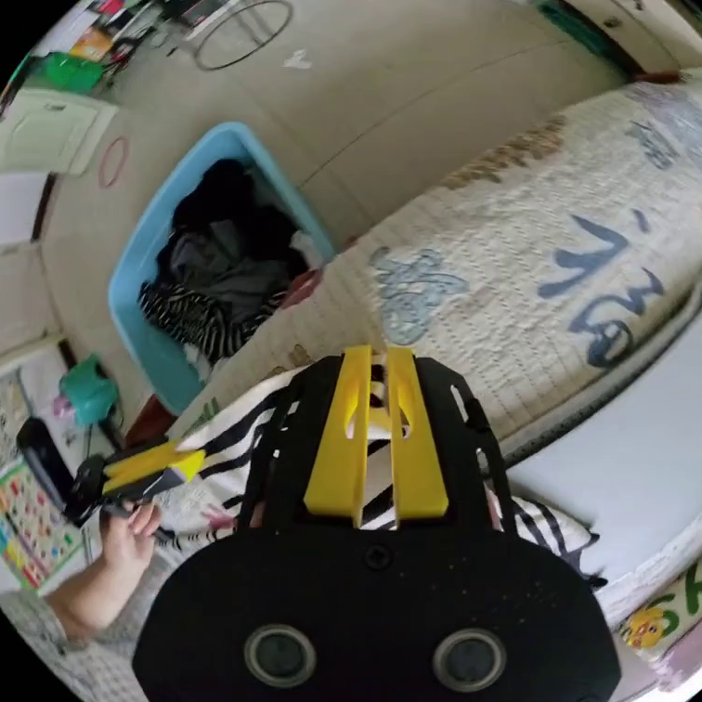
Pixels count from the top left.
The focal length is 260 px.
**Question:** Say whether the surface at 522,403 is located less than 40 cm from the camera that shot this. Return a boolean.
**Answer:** true

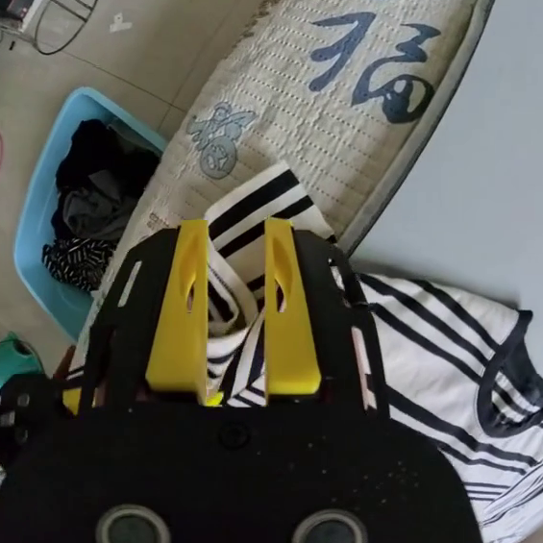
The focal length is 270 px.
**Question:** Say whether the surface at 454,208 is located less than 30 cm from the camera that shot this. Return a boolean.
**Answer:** true

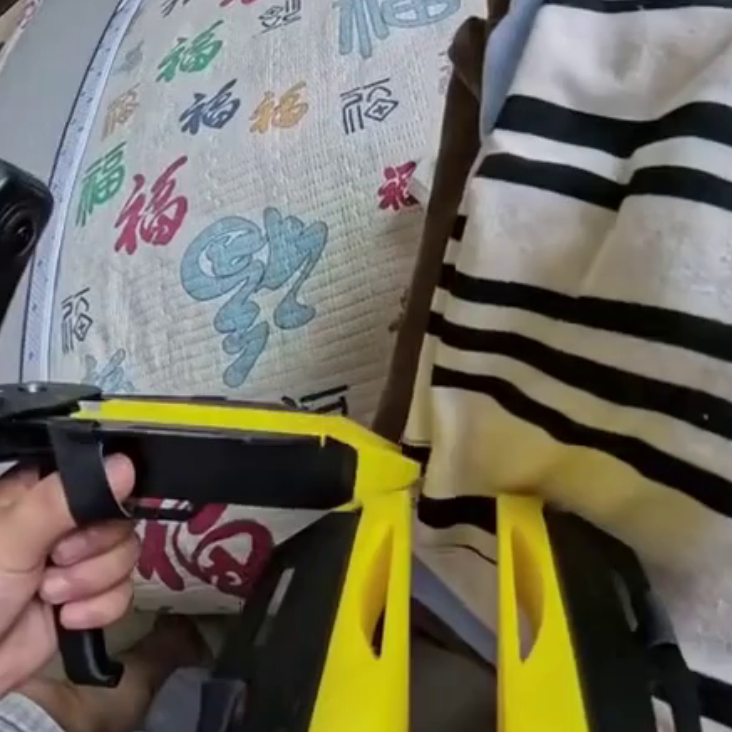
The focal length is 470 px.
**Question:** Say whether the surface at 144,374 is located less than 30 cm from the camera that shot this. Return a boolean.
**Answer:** false

